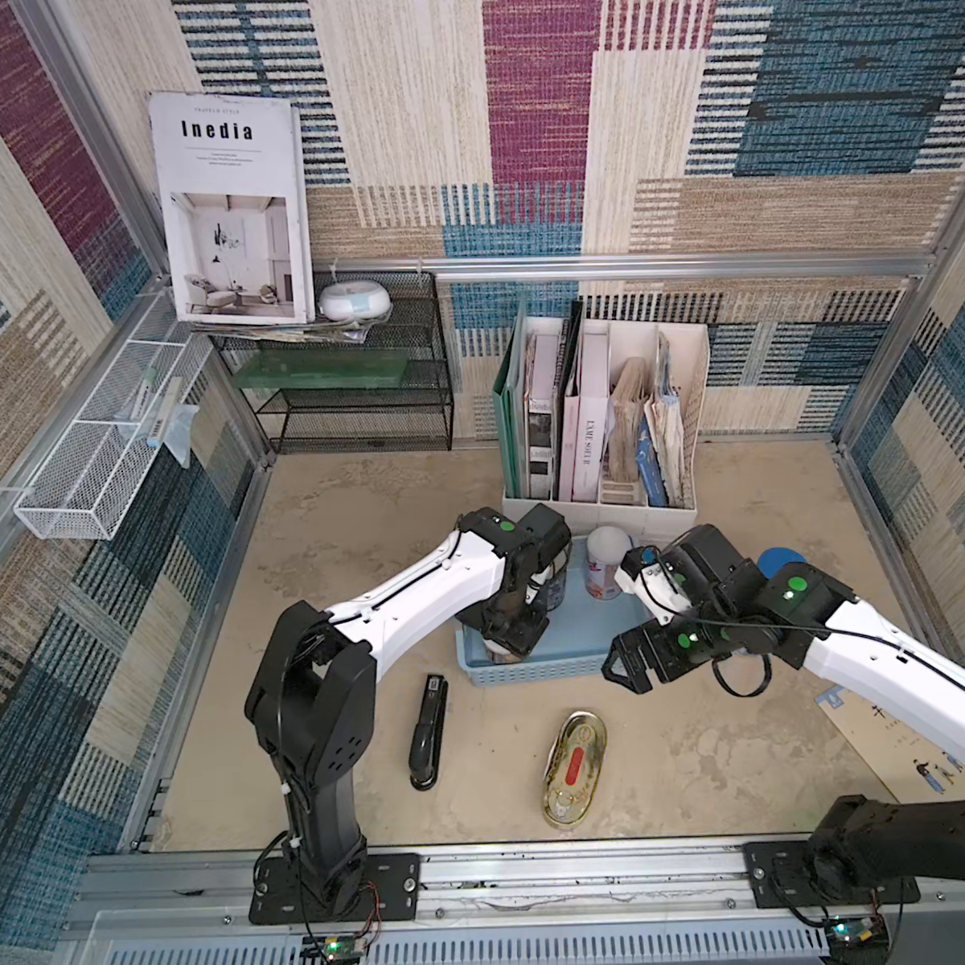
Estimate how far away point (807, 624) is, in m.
0.510
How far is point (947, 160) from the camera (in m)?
0.860
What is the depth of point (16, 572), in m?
0.677
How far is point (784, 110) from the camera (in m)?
0.806
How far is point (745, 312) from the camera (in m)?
1.059
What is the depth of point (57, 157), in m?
0.744
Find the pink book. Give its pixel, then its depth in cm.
(585, 434), 97.7 cm
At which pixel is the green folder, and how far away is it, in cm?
(509, 392), 86.7 cm
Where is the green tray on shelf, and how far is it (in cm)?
(345, 369), 104.1 cm
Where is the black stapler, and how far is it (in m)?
(425, 749), 0.816 m
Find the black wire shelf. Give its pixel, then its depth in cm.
(369, 369), 104.8 cm
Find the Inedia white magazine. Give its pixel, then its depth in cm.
(232, 169), 77.4 cm
